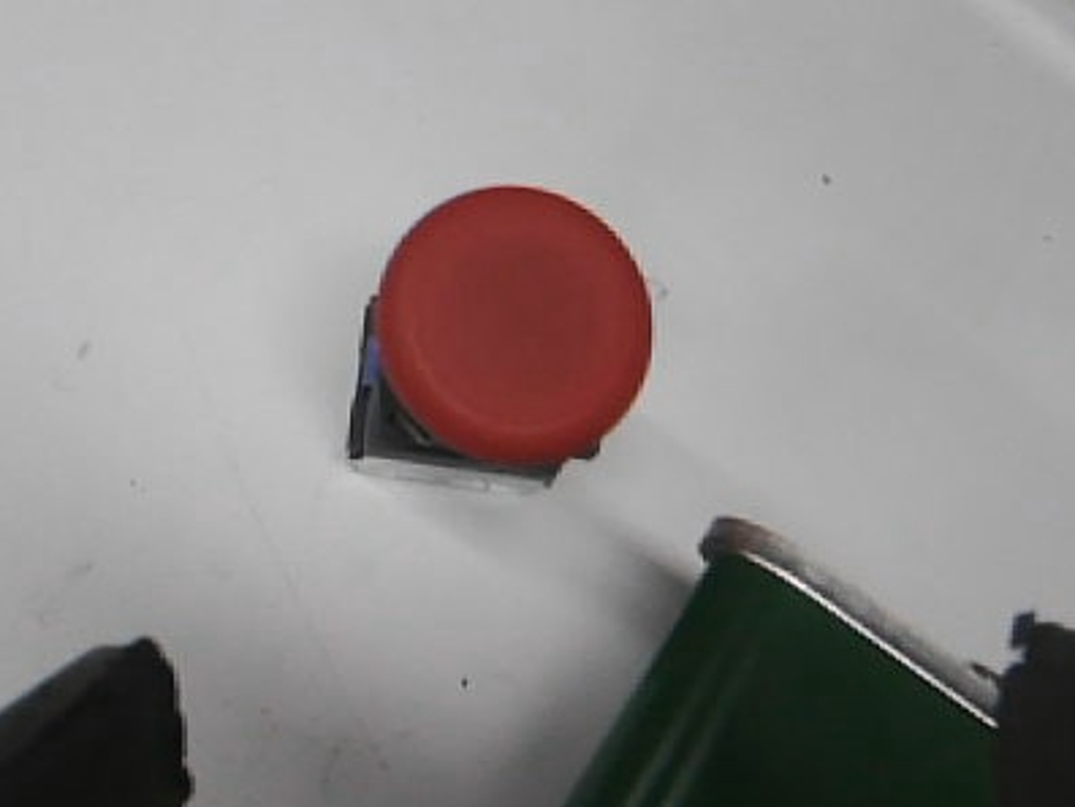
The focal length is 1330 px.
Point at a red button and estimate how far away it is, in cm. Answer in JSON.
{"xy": [511, 313], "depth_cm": 17.9}
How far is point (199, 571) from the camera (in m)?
0.23
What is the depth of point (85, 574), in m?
0.23
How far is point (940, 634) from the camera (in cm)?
26.4
